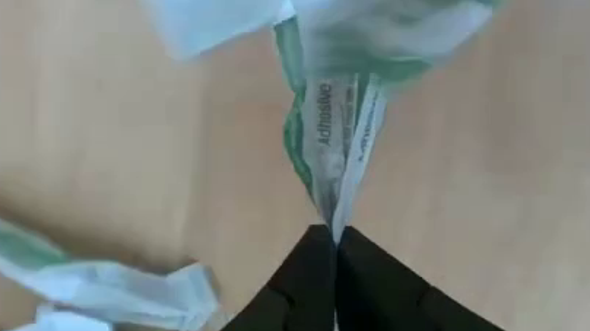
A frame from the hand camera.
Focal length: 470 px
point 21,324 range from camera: 0.155 meters
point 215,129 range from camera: 0.126 meters
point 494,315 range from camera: 0.143 meters
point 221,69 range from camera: 0.120 meters
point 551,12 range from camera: 0.111 meters
